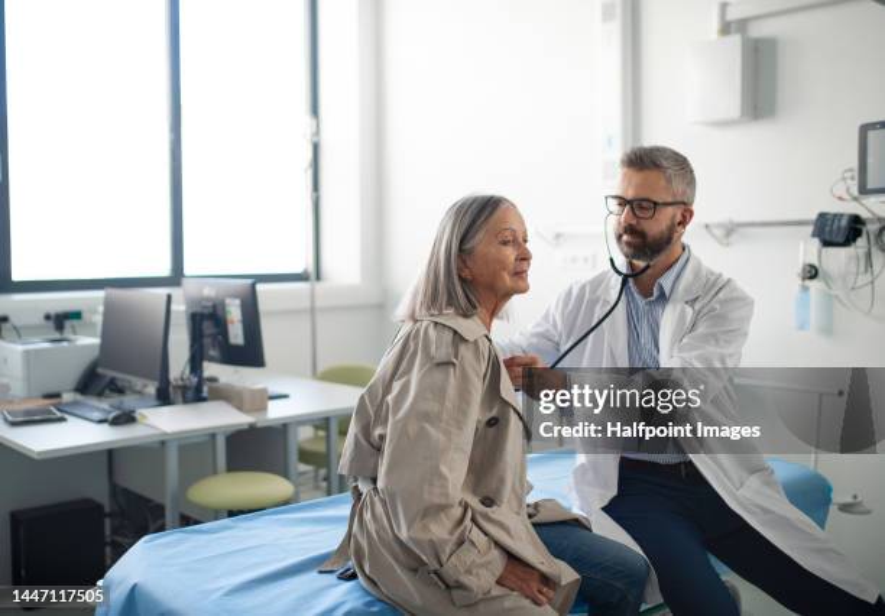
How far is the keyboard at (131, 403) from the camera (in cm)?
318.9
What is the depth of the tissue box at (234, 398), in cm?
311.3
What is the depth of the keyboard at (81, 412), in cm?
303.5
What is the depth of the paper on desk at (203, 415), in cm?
292.0
